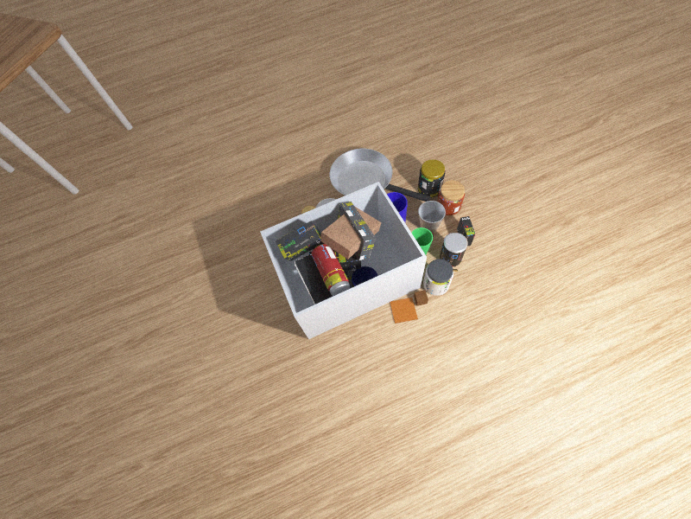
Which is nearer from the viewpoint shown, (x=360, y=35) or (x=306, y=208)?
(x=306, y=208)

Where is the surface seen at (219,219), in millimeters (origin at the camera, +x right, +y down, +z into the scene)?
(-483, -154, 1457)

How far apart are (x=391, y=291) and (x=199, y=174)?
96.0 centimetres

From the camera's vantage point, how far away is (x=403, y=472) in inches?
40.05

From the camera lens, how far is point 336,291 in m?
1.063

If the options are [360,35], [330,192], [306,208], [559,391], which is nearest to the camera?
[559,391]

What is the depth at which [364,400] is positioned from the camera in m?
1.109

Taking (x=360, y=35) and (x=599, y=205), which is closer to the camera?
(x=599, y=205)

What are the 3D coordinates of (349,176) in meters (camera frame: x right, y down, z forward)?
(0.015, -0.328, 1.491)

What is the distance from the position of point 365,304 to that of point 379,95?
1.016 metres

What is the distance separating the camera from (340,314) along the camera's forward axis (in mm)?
1145

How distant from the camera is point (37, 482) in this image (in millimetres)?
1089

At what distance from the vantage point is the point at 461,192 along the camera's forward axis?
1.291m

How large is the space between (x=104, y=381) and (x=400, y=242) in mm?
1043

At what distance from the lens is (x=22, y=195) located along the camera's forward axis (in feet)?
5.270

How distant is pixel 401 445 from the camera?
3.438 ft

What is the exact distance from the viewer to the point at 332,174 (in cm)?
146.2

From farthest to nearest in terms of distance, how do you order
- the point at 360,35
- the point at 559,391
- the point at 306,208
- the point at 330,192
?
the point at 360,35
the point at 330,192
the point at 306,208
the point at 559,391

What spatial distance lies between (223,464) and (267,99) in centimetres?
147.9

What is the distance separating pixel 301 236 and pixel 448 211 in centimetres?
55.4

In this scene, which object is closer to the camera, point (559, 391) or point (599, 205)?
point (559, 391)

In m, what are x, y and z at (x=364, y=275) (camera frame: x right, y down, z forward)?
(0.059, 0.051, 1.204)

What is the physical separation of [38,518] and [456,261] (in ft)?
4.640
